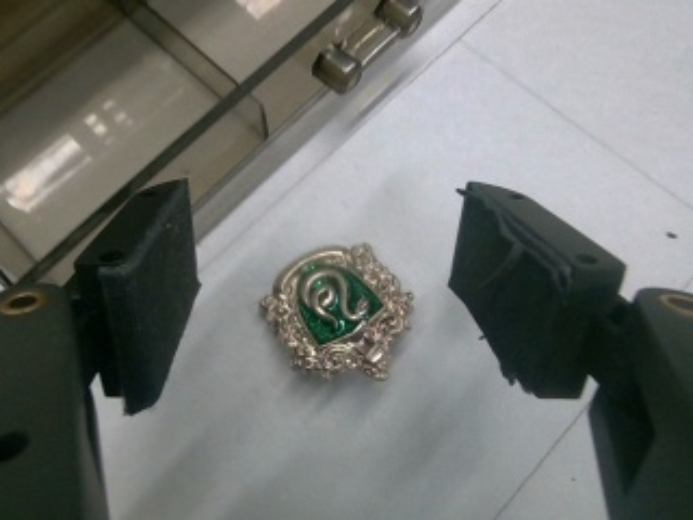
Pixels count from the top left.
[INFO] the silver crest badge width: 0.037m.
